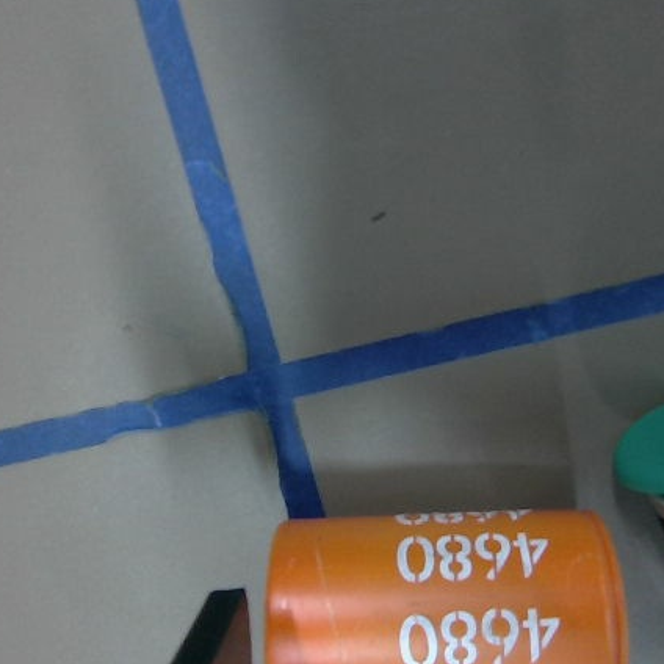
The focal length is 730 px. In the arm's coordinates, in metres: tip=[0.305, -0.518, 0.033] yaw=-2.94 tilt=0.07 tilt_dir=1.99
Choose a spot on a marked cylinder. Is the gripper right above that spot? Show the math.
Marked cylinder: pixel (445, 606)
Spot straight below the gripper: (464, 603)
Gap right in the picture ≈ -0.004 m
Gap up in the picture ≈ 0.000 m
Picture right, in the arm's axes = (cos(yaw), sin(yaw)) = (cos(-2.94), sin(-2.94)) = (-0.980, -0.200)
Picture up, in the arm's axes = (-sin(yaw), cos(yaw)) = (0.200, -0.980)
Move = gap right × picture right + gap up × picture up = -0.004 × (-0.980, -0.200) + 0.000 × (0.200, -0.980) = (0.004, 0.001) m
New position = tip + move = (0.305, -0.518) + (0.004, 0.001) = (0.309, -0.517) m
Distance to move = √(0.004² + 0.001²) = 0.004 m
Lined up (within 0.02 m)? 0.004 < 0.02, so yes
